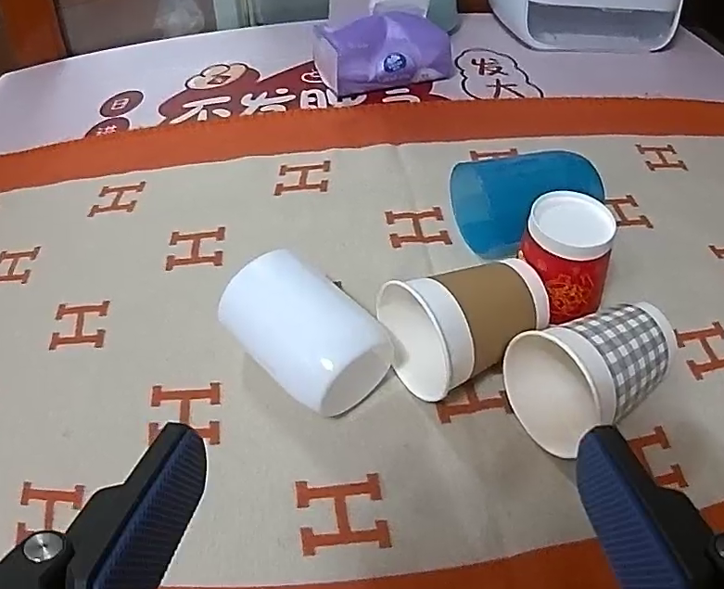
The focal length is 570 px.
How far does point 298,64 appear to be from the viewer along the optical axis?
2.163ft

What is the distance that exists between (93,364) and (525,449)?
0.932 ft

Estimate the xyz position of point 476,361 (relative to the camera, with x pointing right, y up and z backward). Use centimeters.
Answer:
(6.0, -3.6, -29.9)

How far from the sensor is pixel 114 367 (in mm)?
357

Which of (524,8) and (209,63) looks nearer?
(524,8)

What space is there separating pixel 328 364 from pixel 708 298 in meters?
0.290

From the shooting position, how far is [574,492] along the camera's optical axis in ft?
0.937

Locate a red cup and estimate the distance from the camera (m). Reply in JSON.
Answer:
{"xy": [568, 262], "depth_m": 0.315}

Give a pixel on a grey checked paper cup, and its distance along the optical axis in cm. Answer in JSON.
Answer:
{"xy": [590, 373], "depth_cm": 26.1}

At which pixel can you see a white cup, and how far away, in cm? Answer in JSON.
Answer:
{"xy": [304, 343], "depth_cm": 30.4}

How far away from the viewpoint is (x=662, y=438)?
0.302m

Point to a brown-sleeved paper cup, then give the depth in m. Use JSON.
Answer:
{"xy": [466, 325], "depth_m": 0.294}

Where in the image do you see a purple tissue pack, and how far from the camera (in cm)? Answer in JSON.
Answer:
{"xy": [381, 53], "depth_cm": 57.2}

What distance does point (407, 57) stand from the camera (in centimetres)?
57.8

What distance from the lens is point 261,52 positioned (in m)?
0.694

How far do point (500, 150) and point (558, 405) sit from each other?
279 mm

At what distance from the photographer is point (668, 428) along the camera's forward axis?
0.306 metres

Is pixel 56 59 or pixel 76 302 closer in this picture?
pixel 76 302

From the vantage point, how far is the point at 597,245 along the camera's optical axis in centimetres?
30.7

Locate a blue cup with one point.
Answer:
[522, 197]

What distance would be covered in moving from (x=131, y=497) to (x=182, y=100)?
1.976 feet

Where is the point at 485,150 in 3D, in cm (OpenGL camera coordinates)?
(11.4, 13.4, -51.2)
